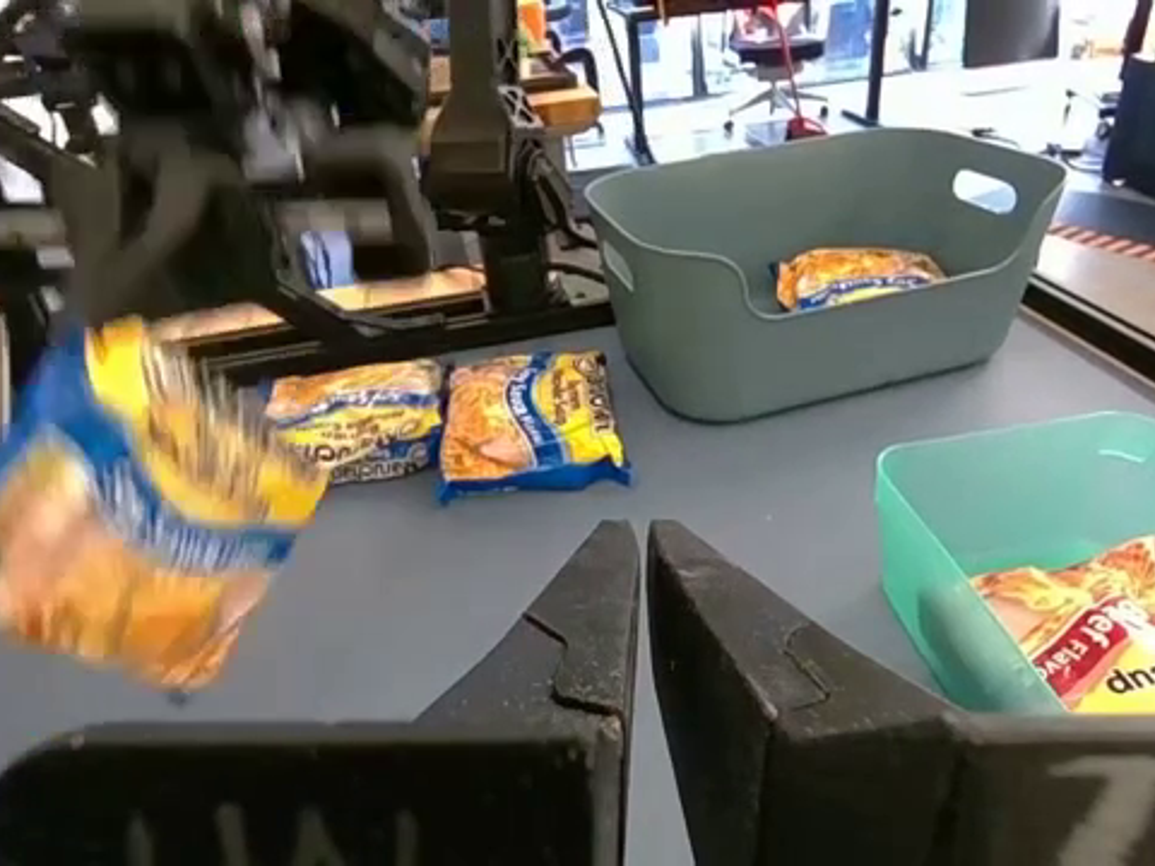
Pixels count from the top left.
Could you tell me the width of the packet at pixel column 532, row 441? 0.097 meters
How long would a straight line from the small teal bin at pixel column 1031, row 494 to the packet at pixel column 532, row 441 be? 0.246 meters
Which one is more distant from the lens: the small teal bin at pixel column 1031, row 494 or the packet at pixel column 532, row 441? the packet
